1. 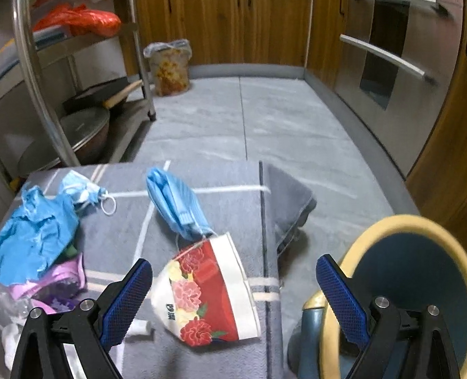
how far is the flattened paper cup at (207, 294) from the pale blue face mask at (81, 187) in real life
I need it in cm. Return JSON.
{"estimate_cm": 23.7}
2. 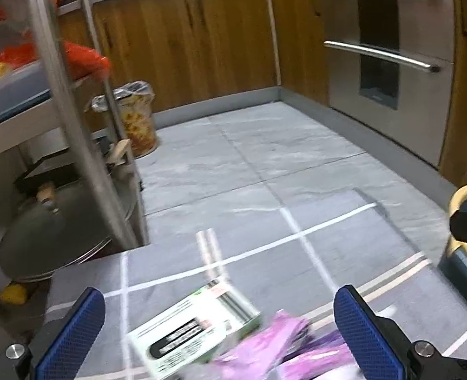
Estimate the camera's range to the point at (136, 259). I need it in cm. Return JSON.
{"estimate_cm": 37.9}
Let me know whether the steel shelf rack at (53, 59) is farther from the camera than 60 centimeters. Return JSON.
{"estimate": false}
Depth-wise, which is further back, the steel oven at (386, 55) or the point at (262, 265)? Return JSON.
{"estimate": "steel oven at (386, 55)"}
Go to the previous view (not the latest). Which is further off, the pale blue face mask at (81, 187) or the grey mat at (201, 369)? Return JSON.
{"estimate": "pale blue face mask"}
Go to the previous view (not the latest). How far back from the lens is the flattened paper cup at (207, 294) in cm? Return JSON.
{"estimate_cm": 14.6}
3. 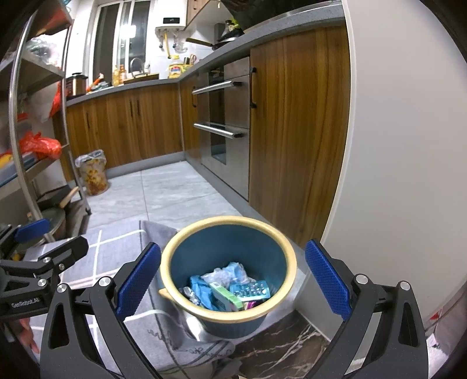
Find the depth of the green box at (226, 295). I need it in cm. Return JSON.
{"estimate_cm": 34.7}
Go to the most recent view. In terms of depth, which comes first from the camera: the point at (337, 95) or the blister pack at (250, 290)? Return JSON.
{"estimate": "point at (337, 95)"}
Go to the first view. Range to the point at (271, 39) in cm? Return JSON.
{"estimate_cm": 105.6}
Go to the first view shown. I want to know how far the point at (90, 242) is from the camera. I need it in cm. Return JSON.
{"estimate_cm": 21.1}
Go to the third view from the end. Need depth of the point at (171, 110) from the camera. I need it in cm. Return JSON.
{"estimate_cm": 93.0}
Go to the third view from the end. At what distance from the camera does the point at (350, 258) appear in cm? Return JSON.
{"estimate_cm": 15.8}
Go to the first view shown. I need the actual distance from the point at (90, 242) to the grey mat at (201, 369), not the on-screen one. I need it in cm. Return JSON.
{"estimate_cm": 19.2}
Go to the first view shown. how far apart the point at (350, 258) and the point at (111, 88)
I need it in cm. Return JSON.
{"estimate_cm": 79.1}
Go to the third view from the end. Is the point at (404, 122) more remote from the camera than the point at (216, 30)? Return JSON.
{"estimate": false}
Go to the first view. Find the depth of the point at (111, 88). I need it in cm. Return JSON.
{"estimate_cm": 58.5}
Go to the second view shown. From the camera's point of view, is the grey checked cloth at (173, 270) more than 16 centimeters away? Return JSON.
{"estimate": true}
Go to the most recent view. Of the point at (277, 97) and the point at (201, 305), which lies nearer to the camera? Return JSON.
{"estimate": "point at (201, 305)"}
